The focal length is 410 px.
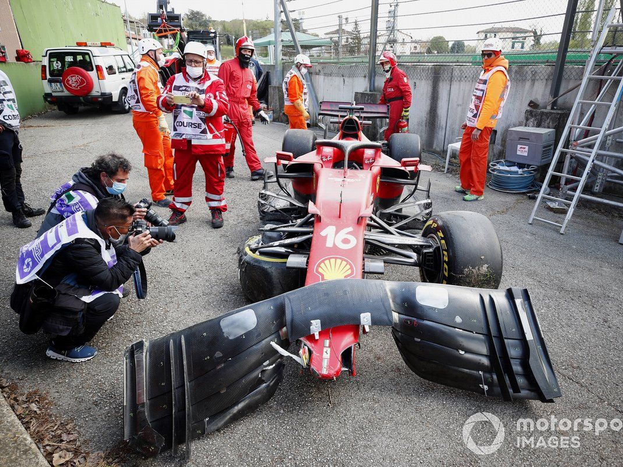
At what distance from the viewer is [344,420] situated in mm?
2274

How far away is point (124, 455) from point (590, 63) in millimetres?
6263

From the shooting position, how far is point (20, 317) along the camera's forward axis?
8.21 ft

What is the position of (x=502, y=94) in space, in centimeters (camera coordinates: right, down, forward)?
(257, -187, 564)

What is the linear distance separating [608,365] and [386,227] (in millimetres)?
1727

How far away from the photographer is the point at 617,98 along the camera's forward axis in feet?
15.6

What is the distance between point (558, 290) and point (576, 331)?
61 cm

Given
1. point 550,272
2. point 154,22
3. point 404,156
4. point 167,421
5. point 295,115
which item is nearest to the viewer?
point 167,421

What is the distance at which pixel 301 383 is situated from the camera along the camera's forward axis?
8.26 feet

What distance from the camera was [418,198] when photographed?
5727 millimetres

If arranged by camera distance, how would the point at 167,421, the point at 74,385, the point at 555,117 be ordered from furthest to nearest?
the point at 555,117 → the point at 74,385 → the point at 167,421

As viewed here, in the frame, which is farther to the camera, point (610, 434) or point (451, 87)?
point (451, 87)

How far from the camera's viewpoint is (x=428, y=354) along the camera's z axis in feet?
7.60

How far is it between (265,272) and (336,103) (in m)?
4.13

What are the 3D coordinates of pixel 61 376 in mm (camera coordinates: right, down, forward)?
(-1553, 890, 2540)

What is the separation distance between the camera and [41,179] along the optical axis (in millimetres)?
6539

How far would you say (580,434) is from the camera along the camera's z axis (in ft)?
7.25

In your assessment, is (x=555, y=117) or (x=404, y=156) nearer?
(x=404, y=156)

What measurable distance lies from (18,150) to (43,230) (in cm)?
263

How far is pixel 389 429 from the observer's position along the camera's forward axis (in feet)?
7.28

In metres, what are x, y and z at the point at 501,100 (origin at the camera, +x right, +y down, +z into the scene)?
(2.58, -1.80, 5.68)

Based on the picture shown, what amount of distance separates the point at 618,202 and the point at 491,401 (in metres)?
4.05
